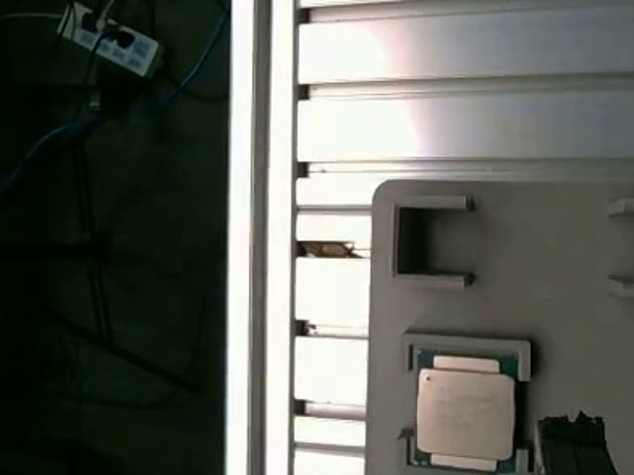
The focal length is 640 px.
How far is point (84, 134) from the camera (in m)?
1.319
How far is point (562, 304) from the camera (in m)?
0.281
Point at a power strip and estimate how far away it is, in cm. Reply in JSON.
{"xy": [123, 47], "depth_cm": 128.3}
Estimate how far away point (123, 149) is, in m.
1.285
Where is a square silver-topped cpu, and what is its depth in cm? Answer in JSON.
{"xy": [464, 407], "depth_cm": 28.5}
